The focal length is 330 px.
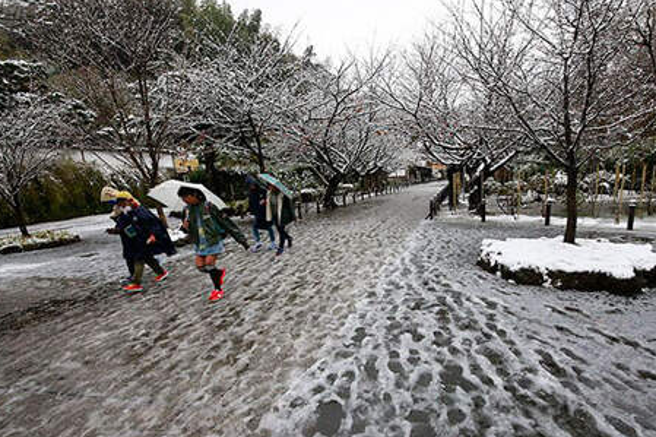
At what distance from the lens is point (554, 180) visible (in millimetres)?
16836

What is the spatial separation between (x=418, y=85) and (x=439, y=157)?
3391mm

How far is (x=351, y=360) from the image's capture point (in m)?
3.31

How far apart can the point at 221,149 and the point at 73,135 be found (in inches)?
245

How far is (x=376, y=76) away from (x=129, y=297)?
1260 cm

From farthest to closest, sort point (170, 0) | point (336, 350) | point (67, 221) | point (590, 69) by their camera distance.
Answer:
point (67, 221) > point (170, 0) > point (590, 69) > point (336, 350)

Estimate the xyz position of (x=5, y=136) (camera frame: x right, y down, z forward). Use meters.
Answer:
(-9.70, -2.38, 11.60)

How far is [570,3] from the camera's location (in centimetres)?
520

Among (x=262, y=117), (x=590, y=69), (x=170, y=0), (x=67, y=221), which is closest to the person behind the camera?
(x=590, y=69)

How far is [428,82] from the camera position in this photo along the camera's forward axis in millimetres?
14259

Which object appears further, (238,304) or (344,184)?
(344,184)

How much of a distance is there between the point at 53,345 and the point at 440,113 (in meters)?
10.9

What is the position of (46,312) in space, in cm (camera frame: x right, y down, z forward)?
(-447, 156, 575)

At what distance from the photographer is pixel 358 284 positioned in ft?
18.8

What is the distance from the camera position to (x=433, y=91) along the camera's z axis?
573 inches

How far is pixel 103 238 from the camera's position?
42.5 feet

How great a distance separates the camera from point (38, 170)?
12720 millimetres

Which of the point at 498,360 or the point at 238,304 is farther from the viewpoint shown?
the point at 238,304

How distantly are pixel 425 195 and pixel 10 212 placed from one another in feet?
85.7

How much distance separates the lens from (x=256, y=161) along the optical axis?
17.7 m

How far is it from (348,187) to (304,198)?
5.14 m

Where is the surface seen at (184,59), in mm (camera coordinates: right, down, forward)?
(-4902, -5533, 13027)

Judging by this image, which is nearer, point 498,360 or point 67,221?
point 498,360
